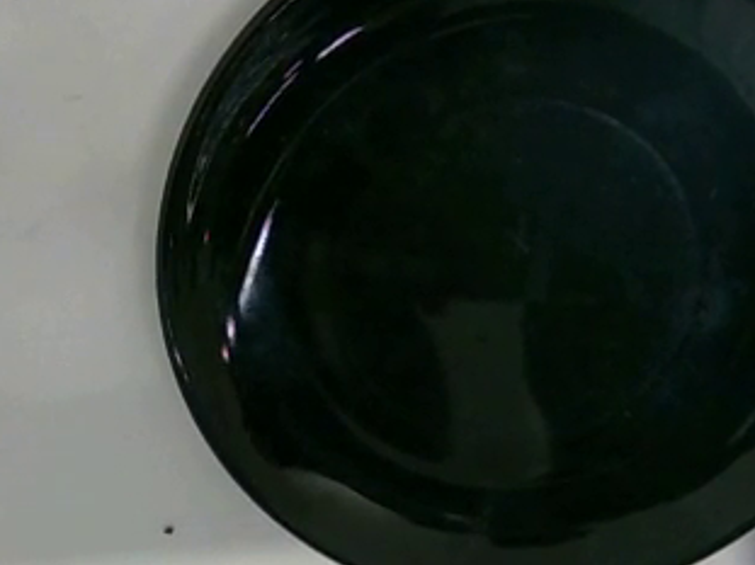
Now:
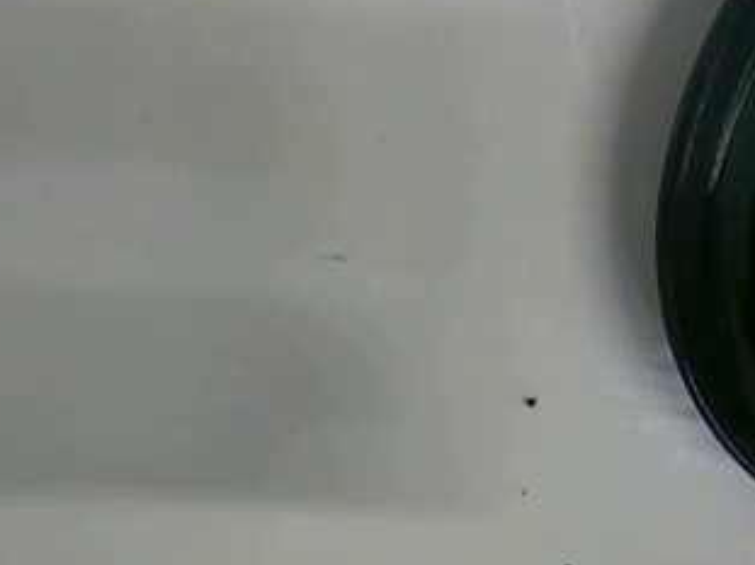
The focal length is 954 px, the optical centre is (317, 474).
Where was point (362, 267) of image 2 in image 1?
[9, 456]
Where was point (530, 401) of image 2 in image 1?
[168, 530]
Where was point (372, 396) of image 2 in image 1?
[56, 546]
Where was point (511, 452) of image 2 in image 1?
out of view
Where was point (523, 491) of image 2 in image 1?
out of view
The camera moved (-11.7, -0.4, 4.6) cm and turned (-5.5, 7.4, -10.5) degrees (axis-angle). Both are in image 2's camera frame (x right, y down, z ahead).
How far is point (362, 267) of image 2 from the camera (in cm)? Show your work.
Same point in image 1: (9, 456)
Lens distortion: small
With the camera's turn undone = (9, 456) rotated by (5.5, -7.4, 10.5) degrees = (-119, 290)
Disparity in x = -119 - 362 = -481 px
Pixels from centre = -119 - 317 = -436 px
Depth = (focal length * move right - pixels from centre * move ahead) / disparity = (954 * (-11.7) - (-436) * 4.6) / (-481) = (-11161.8 - (-2005.6)) / (-481) = -9156.2 / (-481) = 19.0 cm
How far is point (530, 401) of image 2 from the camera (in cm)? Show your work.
Same point in image 1: (168, 530)
Lens distortion: small
With the camera's turn undone = (168, 530) rotated by (5.5, -7.4, 10.5) degrees = (39, 399)
Disparity in x = 39 - 530 = -491 px
Pixels from centre = 39 - 317 = -278 px
Depth = (focal length * move right - pixels from centre * move ahead) / disparity = (954 * (-11.7) - (-278) * 4.6) / (-491) = (-11161.8 - (-1278.8)) / (-491) = -9883 / (-491) = 20.1 cm
